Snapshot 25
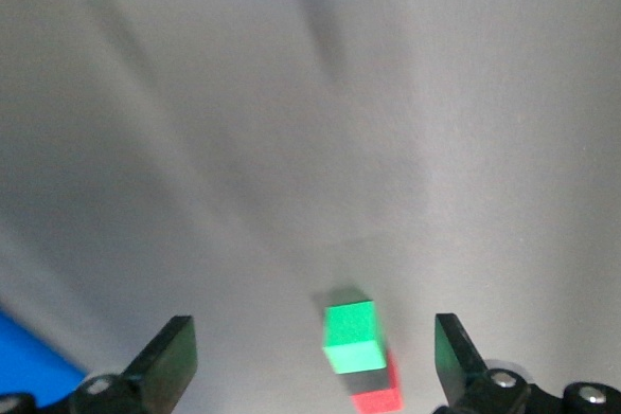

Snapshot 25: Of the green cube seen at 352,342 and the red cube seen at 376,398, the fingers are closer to the green cube.
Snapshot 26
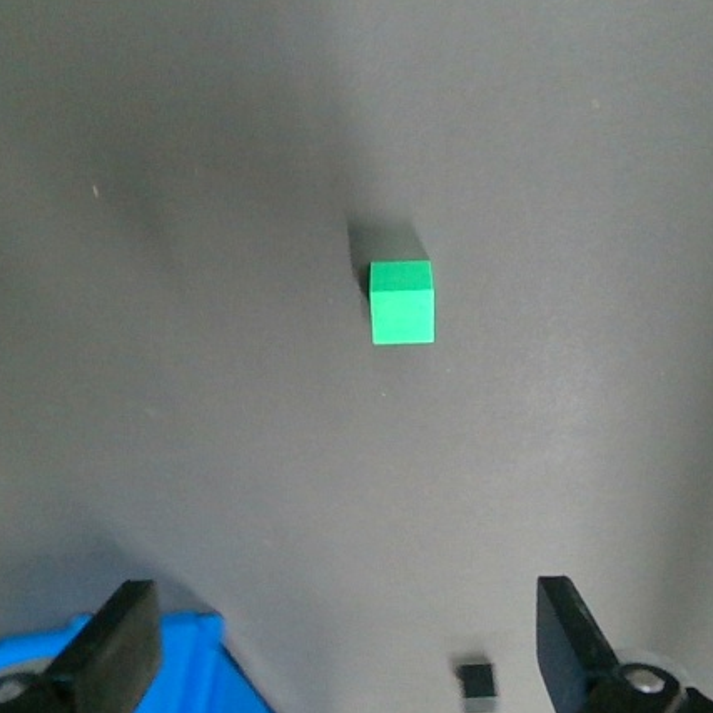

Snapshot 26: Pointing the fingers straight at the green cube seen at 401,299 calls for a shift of one inch right and three inches up.
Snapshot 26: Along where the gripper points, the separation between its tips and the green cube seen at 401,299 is eight inches.
